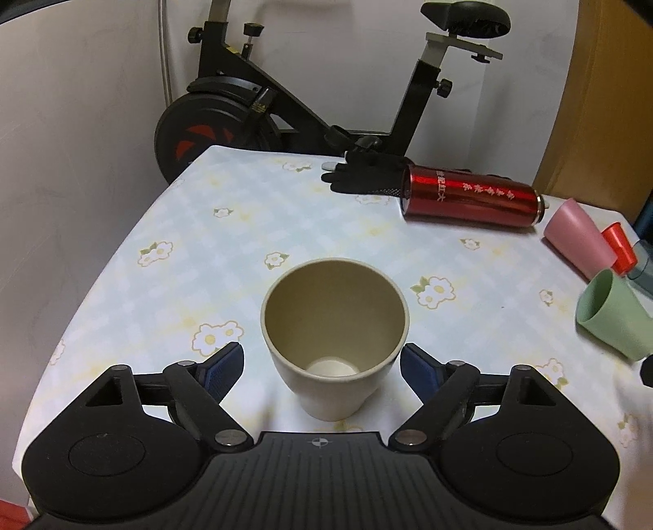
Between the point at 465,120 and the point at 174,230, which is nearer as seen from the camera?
the point at 174,230

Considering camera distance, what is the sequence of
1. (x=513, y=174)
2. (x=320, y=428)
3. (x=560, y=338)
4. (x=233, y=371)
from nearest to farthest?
(x=233, y=371) → (x=320, y=428) → (x=560, y=338) → (x=513, y=174)

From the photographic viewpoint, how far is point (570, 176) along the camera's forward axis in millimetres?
419

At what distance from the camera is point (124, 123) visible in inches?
29.89

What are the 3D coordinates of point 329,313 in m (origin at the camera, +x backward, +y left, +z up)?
(-0.177, -0.005, -0.022)

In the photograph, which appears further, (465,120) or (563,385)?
(465,120)

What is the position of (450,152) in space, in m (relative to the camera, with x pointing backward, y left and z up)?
(-1.021, -0.491, 0.471)

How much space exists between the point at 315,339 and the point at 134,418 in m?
0.135

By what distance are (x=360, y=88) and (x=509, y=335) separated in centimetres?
95.7

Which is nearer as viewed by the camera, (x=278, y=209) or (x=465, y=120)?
(x=278, y=209)

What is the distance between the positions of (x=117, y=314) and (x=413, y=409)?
0.287 metres

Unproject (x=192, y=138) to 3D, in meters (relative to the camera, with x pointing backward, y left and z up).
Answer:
(-0.827, 0.410, 0.434)

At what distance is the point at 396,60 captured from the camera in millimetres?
798

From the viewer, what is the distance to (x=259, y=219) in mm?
352

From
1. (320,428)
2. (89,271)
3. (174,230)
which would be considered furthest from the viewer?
(89,271)

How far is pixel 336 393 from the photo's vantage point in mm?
126

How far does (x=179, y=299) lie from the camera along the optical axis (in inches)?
10.64

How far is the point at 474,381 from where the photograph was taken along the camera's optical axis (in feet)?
0.280

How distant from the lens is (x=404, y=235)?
1.108ft

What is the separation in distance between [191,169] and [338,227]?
284mm

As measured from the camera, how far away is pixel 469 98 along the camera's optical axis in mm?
851

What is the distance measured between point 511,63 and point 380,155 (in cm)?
61.2

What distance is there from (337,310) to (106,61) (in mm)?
1036
